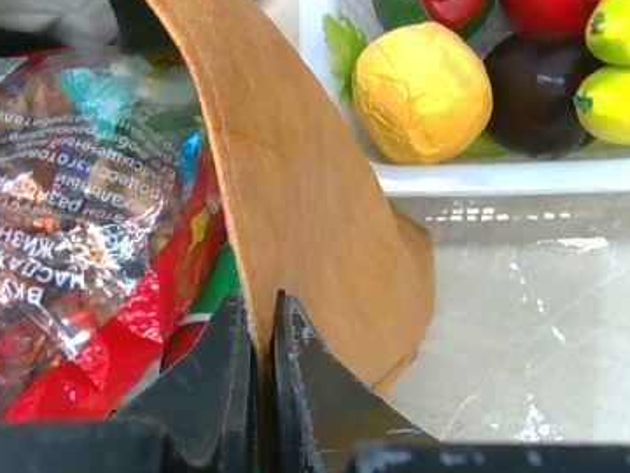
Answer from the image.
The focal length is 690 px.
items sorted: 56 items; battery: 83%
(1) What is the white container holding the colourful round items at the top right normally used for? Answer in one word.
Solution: Storage
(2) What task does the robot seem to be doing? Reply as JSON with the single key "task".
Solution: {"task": "picking up or moving a flat brown item"}
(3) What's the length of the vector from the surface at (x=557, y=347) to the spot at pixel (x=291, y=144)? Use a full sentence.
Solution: The distance separating the surface at (x=557, y=347) and the spot at pixel (x=291, y=144) is roughly 28.6 cm.
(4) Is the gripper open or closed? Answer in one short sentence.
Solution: The gripper is closed on the edge of a brown item.
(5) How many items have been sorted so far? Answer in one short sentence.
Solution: So far, 56 items have been sorted.
